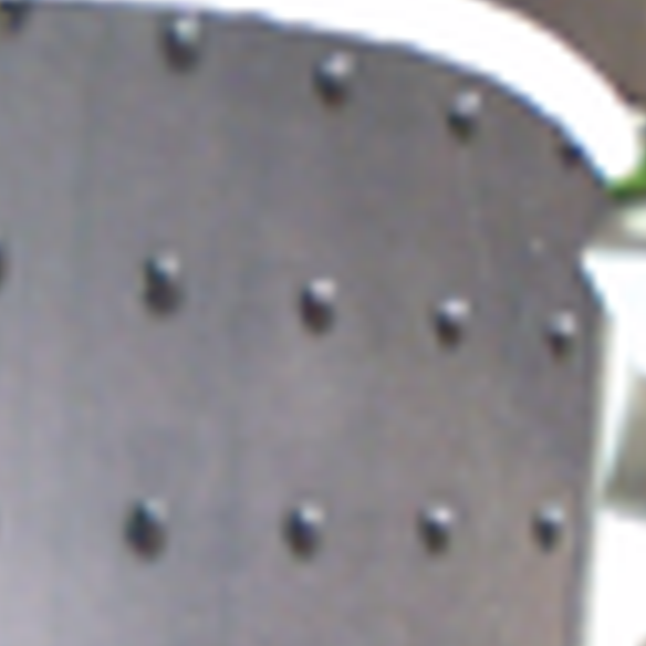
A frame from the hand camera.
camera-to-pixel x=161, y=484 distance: 14.7 cm.
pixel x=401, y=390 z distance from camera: 16.7 cm.
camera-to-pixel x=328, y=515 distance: 16.1 cm.
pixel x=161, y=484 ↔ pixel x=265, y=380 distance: 1.9 cm.
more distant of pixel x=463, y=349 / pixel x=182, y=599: Pixel x=463, y=349.
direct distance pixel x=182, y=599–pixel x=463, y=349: 5.5 cm.
